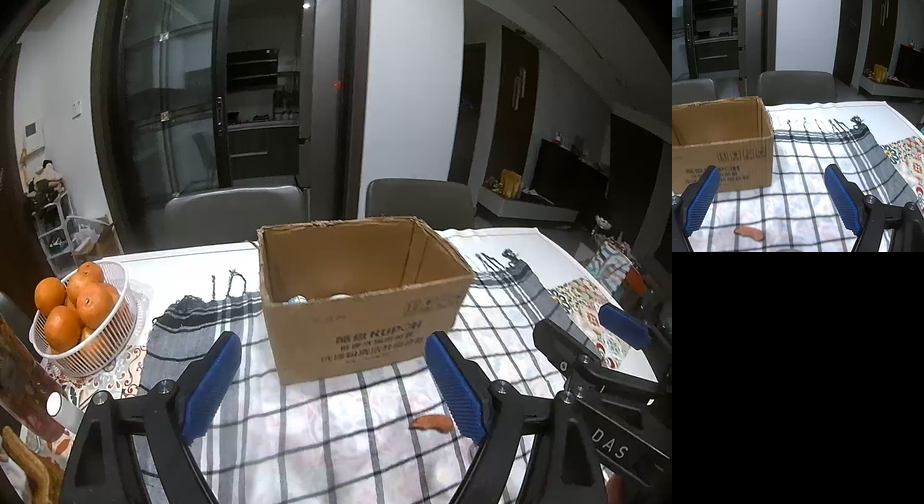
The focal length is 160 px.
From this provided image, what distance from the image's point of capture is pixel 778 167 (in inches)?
15.31

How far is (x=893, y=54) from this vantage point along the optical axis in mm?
2482

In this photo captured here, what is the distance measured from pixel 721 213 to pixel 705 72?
3368 mm

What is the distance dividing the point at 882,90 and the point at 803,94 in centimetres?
221.3

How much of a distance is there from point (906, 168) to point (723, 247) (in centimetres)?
54.2

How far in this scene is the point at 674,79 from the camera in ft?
3.861

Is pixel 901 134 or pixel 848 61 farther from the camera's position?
pixel 848 61

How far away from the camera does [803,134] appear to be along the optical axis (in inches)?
20.04

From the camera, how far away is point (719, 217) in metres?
0.255

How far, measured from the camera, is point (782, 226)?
267 mm

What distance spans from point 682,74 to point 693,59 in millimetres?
203

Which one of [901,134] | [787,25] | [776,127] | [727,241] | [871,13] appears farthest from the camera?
[871,13]

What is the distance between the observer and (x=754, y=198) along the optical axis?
0.308m

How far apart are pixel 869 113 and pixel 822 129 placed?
0.942 feet

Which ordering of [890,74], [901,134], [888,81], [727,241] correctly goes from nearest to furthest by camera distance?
[727,241]
[901,134]
[888,81]
[890,74]

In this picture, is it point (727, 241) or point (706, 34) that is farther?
point (706, 34)

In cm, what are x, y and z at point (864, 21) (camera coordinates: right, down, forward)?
(123.6, -177.3, 219.1)

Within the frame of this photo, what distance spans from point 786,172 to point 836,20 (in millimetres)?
1440

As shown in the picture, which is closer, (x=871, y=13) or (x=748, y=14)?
(x=748, y=14)

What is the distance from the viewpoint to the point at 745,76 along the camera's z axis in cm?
155.0

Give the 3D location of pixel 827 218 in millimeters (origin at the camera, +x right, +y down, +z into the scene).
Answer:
(68, 190, 291)

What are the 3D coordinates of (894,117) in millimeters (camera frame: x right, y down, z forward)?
(486, -40, 695)

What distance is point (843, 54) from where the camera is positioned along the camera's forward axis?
2954 millimetres
